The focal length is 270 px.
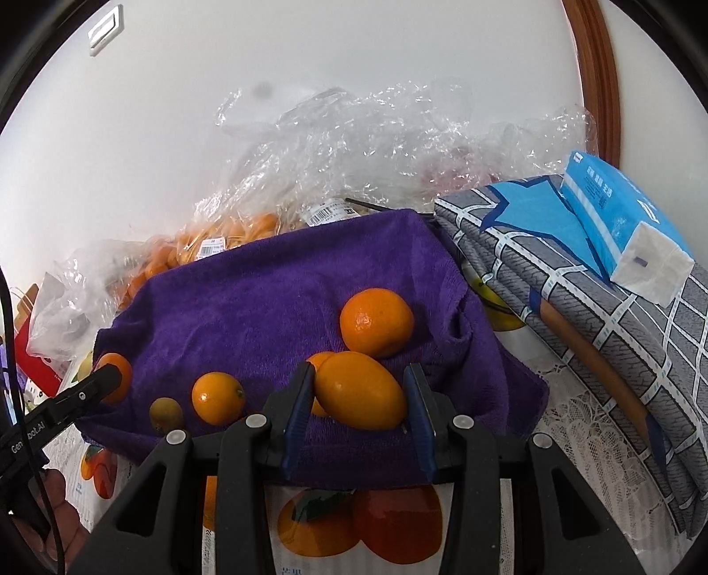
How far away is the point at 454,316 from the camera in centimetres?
13.6

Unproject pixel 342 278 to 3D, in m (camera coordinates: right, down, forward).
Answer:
(-0.015, -0.019, 0.233)

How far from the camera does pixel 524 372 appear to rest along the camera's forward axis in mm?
133

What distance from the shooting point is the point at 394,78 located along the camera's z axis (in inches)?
10.85

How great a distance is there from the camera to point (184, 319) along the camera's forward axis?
0.243 metres

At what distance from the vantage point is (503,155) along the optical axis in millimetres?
296

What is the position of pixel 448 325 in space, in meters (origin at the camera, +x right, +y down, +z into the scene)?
(0.045, 0.012, 0.133)

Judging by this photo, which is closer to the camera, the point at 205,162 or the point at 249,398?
the point at 249,398

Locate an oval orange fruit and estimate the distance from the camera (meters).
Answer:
(361, 390), 0.099 meters

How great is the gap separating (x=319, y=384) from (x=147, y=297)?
28.8cm

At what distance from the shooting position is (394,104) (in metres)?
0.276

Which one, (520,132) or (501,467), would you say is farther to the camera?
(520,132)

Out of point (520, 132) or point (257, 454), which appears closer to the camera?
point (257, 454)

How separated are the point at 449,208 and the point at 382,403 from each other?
0.527ft

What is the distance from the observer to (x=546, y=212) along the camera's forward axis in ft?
0.628

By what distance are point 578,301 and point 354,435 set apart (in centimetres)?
13.9

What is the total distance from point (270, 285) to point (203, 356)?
3.64 inches

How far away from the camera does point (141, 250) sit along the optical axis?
1.019ft

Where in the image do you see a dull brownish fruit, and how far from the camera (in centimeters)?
(166, 414), 13.6 centimeters

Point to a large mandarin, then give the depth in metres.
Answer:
[376, 322], 0.147 metres
